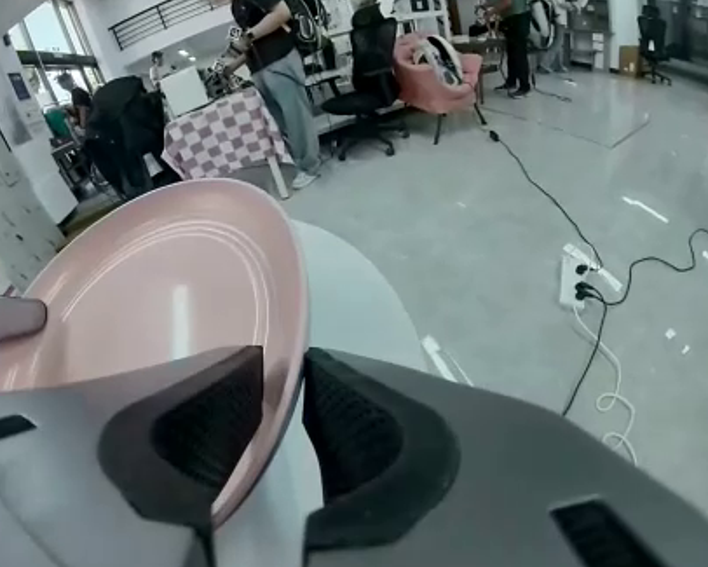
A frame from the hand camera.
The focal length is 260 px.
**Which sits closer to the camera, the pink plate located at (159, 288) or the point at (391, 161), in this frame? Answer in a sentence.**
The pink plate located at (159, 288) is closer.

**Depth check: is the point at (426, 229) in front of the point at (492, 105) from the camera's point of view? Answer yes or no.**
Yes.

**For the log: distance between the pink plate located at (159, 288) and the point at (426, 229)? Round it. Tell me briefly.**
1.2 meters or so.

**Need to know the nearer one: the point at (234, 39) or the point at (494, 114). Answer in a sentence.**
The point at (234, 39) is closer to the camera.

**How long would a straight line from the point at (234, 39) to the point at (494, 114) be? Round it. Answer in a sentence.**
My estimate is 2.3 meters.

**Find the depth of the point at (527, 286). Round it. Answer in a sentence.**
Its depth is about 1.0 meters.

